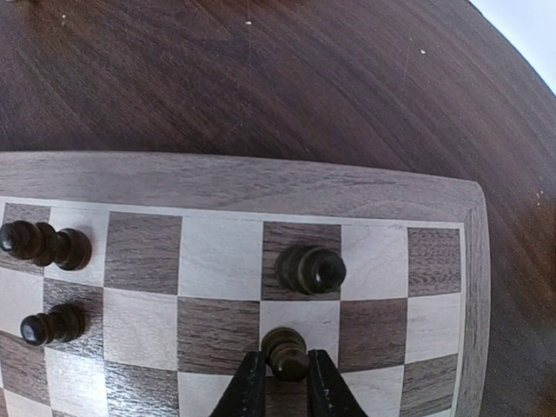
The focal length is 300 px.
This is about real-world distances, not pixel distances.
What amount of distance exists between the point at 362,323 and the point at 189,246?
7.3cm

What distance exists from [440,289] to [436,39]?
18.8cm

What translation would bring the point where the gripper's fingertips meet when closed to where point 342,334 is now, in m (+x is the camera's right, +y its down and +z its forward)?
(0.022, -0.005, 0.013)

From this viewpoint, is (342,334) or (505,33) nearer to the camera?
(342,334)

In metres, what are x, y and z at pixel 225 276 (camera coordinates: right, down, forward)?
(-0.021, 0.026, 0.104)

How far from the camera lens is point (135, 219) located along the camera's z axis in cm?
10.4

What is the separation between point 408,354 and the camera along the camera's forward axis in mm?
107

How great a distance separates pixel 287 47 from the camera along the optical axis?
158mm

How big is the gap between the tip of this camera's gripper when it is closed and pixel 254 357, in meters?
0.015

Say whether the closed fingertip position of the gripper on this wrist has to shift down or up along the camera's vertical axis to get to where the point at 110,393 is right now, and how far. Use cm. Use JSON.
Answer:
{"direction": "down", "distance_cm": 2.0}

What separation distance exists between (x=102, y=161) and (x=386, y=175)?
12.1cm

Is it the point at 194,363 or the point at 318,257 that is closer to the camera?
the point at 318,257

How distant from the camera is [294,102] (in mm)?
150

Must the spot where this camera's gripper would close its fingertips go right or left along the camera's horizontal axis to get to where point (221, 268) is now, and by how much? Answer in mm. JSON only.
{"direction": "left", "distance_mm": 24}

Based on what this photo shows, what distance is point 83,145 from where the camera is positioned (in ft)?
0.426

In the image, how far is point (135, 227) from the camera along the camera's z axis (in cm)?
10.3

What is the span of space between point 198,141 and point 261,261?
7.0cm

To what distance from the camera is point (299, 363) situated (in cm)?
7.9

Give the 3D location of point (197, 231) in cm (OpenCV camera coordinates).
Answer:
(-3.1, 0.9, 10.6)

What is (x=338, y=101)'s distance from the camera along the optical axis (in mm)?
154

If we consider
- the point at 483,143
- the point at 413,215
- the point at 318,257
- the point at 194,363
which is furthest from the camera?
the point at 483,143

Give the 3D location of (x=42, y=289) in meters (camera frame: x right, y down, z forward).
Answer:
(-0.099, 0.034, 0.091)

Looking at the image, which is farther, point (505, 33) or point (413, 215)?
point (505, 33)

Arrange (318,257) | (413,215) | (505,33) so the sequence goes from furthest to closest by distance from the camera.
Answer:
(505,33)
(413,215)
(318,257)

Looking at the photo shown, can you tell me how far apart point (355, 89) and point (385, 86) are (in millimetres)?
21

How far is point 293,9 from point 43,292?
0.212 meters

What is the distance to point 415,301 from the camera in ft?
0.367
